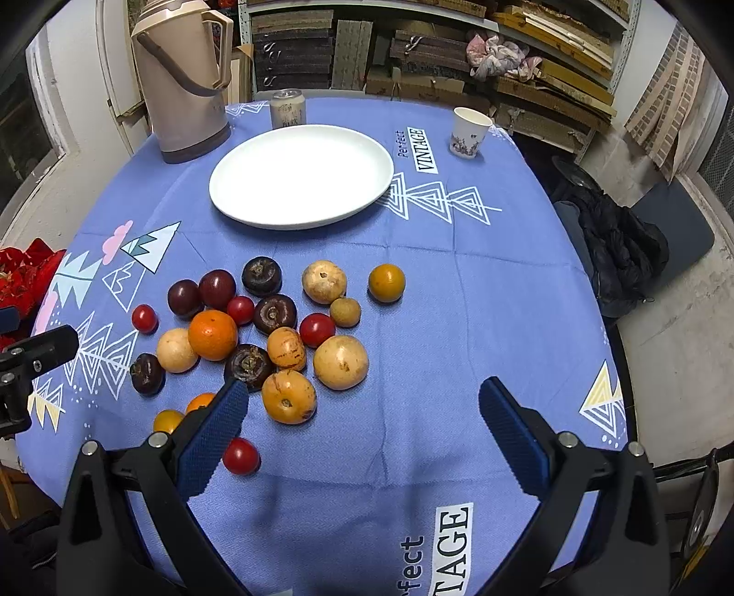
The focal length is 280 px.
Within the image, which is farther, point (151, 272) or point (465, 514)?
point (151, 272)

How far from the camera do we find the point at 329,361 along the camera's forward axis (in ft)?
0.712

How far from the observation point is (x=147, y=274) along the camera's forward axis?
0.928 feet

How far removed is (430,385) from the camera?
0.800 feet

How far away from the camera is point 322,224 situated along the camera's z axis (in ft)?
0.989

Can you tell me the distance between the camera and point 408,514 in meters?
0.183

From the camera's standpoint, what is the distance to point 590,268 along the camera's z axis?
2.427ft

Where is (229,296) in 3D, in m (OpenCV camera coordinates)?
(-0.129, -0.005, 0.252)

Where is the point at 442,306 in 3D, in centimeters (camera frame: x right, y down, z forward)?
(8.4, 0.5, 28.6)

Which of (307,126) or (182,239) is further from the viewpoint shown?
(307,126)

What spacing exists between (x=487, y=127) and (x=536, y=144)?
1.175m

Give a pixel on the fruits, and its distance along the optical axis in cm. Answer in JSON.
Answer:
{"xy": [275, 314], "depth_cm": 25.1}

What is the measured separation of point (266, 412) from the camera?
0.725ft

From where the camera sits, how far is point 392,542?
0.552ft

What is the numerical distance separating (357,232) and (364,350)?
160 mm

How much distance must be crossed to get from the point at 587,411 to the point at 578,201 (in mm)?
1101

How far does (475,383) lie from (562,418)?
118mm

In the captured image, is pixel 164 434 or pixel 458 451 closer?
pixel 164 434
